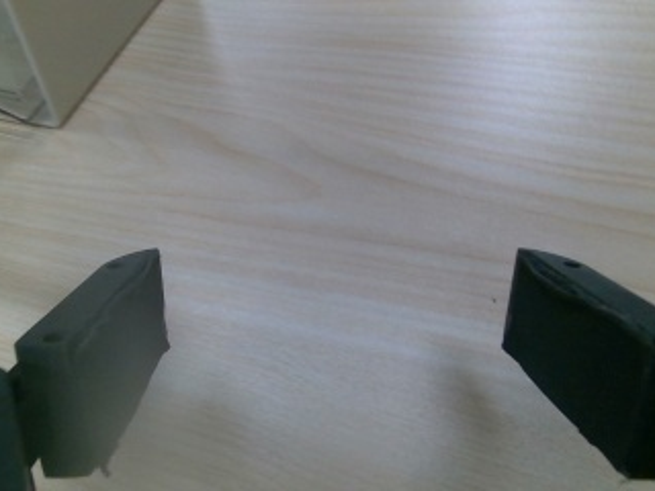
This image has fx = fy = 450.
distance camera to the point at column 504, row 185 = 6.1 inches
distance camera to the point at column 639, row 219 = 5.8 inches
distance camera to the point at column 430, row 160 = 6.3 inches
